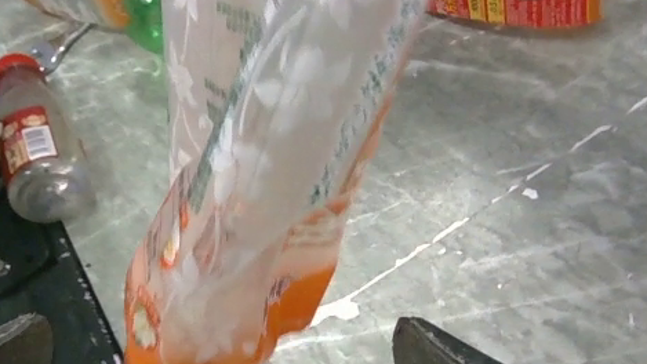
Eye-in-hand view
Which side, right or left, should the arm veer to avoid clipping the red label near (524, 2)?
Answer: left
Which sideways nudge to the red label near (524, 2) is the risky one with the red cap near (13, 61) nearby, left or right from the camera's view?
Answer: left
